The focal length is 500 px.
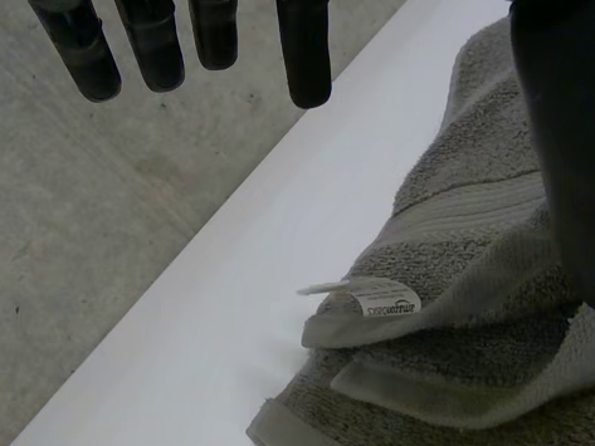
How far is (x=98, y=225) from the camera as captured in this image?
627 mm

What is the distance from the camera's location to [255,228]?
55.8 cm

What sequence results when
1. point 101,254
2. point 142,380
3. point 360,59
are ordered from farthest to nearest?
1. point 360,59
2. point 101,254
3. point 142,380

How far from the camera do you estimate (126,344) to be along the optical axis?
0.55 meters

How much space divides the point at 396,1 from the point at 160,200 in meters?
0.56

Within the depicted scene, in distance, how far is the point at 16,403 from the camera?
0.58 meters

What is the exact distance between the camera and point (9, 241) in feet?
1.89

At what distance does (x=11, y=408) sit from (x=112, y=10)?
50.1cm

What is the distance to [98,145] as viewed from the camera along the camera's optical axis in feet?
2.06

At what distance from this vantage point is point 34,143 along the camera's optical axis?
0.59m

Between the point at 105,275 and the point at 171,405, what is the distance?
0.962 ft

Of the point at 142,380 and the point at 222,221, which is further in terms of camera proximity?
the point at 222,221

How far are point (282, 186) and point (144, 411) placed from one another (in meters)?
0.30

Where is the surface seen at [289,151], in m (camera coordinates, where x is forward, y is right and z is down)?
(0.684, -0.010, -0.099)

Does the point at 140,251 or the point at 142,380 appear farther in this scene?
the point at 140,251

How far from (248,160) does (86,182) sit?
8.89 inches

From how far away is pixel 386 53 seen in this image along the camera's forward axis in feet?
2.44

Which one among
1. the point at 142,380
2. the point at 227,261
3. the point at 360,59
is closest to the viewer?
the point at 142,380

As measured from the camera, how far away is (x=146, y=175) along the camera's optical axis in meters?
0.66

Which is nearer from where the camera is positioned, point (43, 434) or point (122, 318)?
point (43, 434)

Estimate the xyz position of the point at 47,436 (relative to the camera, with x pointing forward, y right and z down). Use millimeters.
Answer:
(507, -256, 219)

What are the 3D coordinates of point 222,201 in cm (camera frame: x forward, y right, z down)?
(71.0, -10.7, -3.1)

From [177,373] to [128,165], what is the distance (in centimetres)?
32.7
